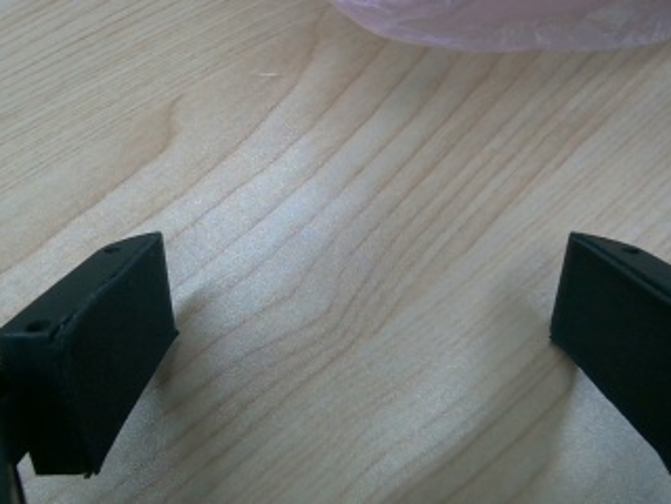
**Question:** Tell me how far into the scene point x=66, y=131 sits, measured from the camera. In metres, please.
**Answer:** 0.122 metres.

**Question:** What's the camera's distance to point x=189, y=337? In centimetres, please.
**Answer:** 9.9 centimetres.

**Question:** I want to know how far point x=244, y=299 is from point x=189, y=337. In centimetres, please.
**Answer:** 1.4 centimetres.

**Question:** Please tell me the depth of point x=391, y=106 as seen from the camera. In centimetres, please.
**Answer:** 12.8 centimetres.

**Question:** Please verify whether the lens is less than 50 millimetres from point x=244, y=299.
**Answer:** No.

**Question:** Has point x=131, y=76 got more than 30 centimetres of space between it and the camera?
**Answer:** No.

